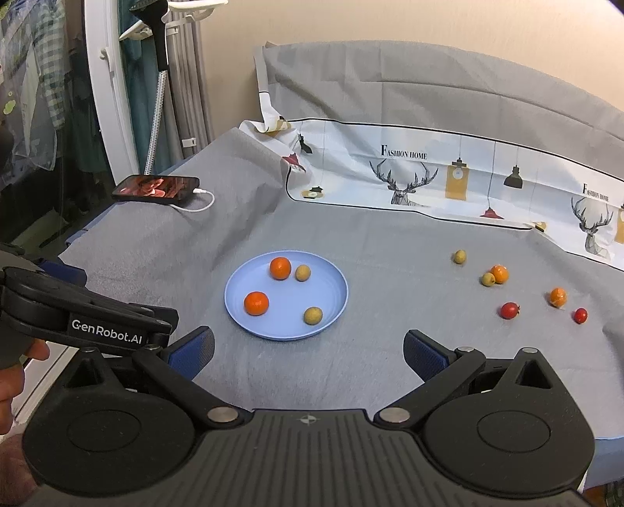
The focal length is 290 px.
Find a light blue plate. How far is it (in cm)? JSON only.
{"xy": [335, 285], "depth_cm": 48.1}
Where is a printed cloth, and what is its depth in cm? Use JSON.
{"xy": [449, 176], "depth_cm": 69.2}
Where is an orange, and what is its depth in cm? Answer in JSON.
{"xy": [499, 273], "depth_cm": 47.0}
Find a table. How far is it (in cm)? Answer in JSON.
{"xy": [390, 242], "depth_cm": 59.0}
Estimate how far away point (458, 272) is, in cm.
51.0
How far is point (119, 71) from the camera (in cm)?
72.3
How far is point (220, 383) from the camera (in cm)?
35.8
